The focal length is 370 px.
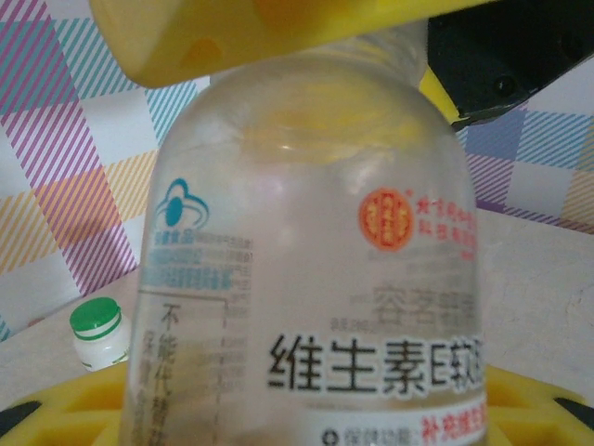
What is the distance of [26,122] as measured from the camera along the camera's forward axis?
1.369 ft

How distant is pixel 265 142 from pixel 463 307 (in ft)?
0.127

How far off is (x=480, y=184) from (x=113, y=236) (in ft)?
2.148

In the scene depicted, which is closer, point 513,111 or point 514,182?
point 513,111

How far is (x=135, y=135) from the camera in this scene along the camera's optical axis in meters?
0.518

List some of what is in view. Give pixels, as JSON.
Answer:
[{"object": "clear labelled bottle", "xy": [316, 279]}]

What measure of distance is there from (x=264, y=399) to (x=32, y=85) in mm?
505

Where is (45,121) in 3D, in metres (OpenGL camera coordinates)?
(-0.295, 0.123, -0.431)

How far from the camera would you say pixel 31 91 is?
41.4cm

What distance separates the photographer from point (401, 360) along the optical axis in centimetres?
4.8

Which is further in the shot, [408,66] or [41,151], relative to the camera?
[41,151]

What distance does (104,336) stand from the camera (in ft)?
1.033

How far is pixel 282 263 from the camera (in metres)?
0.051

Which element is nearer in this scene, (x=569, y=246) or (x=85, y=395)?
(x=85, y=395)

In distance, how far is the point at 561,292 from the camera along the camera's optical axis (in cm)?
45.5

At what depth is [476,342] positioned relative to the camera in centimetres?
5.4

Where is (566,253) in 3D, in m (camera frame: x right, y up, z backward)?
(0.399, -0.042, -0.524)

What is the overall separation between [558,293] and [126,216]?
59.3 centimetres
